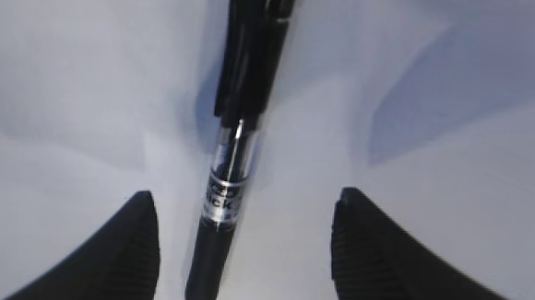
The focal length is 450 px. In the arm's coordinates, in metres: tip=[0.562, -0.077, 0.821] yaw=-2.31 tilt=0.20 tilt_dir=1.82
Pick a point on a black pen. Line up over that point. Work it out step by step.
Black pen: pixel (243, 117)
Where the gripper would land: (245, 169)
Gap right in the picture ≈ -0.001 m
Gap up in the picture ≈ 0.018 m
Picture right, in the arm's axes = (cos(yaw), sin(yaw)) = (cos(-2.31), sin(-2.31)) = (-0.674, -0.739)
Picture up, in the arm's axes = (-sin(yaw), cos(yaw)) = (0.739, -0.674)
Move = gap right × picture right + gap up × picture up = -0.001 × (-0.674, -0.739) + 0.018 × (0.739, -0.674) = (0.014, -0.011) m
Goal = tip + move = (0.562, -0.077) + (0.014, -0.011) = (0.576, -0.088) m
Distance to move = √(0.014² + (-0.011)²) = 0.018 m
Lined up before moving (within 0.02 m)? 0.018 < 0.02, so yes
